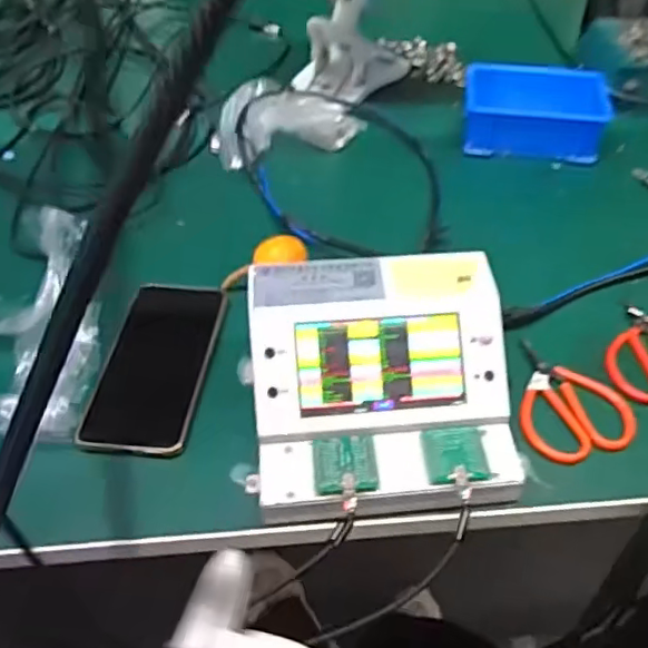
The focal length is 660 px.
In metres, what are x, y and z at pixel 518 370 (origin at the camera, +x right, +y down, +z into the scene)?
(0.152, 0.038, 0.501)

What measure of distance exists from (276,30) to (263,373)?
1.976 ft

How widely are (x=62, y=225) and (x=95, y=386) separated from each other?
0.148 meters

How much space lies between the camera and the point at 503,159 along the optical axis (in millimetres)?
709

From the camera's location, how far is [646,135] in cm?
73.7

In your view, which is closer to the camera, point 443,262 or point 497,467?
point 497,467

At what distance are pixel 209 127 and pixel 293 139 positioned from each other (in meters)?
0.111

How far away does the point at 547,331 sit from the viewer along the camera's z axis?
531 mm

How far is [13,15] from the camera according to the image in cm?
91.1

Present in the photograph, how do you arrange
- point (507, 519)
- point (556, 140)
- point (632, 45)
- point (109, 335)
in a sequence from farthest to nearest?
point (632, 45) > point (556, 140) > point (109, 335) > point (507, 519)

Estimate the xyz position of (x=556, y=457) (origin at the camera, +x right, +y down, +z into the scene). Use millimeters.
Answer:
(166, 96, 452)

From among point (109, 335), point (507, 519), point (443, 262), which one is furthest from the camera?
point (109, 335)

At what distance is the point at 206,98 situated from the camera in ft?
2.579

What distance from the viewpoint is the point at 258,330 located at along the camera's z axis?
444mm

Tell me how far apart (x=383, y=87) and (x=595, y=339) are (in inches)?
16.71

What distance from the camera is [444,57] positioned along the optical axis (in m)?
0.842

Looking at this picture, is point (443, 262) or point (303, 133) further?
point (303, 133)

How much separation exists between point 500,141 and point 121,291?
40.3 cm

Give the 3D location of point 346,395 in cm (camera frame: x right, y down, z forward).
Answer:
(1.7, 5.1, 44.2)

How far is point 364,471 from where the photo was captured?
413mm

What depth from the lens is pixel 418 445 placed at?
430 millimetres

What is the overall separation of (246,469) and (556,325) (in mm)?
276

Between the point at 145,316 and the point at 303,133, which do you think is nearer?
the point at 145,316
